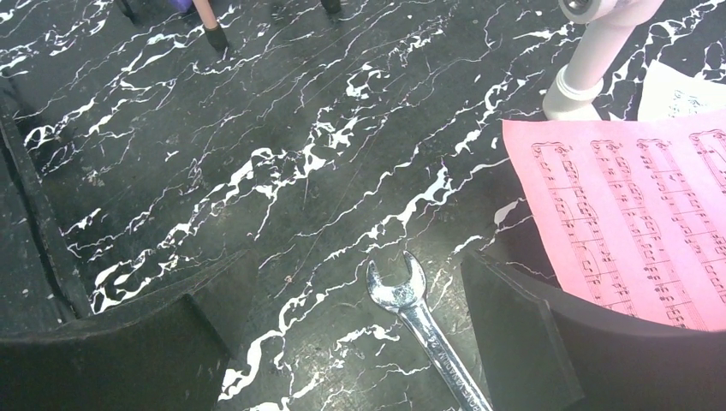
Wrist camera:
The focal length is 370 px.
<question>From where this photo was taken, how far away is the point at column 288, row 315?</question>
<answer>About 30.5 cm.</answer>
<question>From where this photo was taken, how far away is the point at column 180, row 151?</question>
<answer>About 37.3 cm.</answer>
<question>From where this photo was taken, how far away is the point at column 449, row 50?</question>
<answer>About 36.2 cm.</answer>
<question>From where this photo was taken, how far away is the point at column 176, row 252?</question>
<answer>About 33.9 cm.</answer>
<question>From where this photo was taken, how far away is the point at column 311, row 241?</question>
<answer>About 32.2 cm.</answer>
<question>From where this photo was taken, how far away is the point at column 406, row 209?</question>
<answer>About 31.9 cm.</answer>
